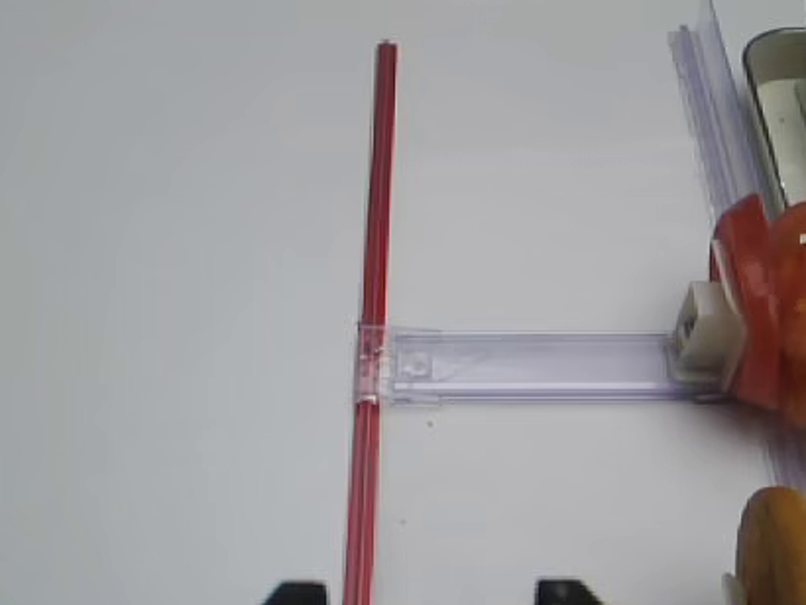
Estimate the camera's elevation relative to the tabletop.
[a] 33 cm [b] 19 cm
[a] 33 cm
